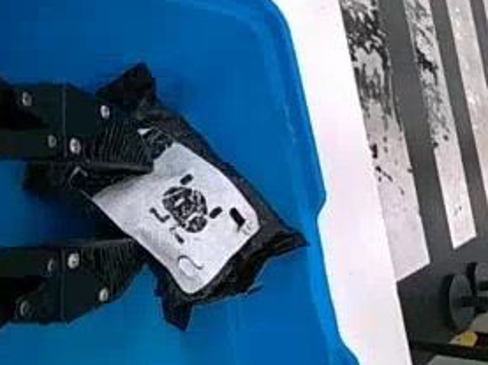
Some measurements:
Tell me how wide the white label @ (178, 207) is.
Somewhere near 5.8 centimeters.
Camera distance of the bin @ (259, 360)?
Roughly 22.7 centimeters from the viewpoint.
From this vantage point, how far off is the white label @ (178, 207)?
The depth is 18.4 centimeters.
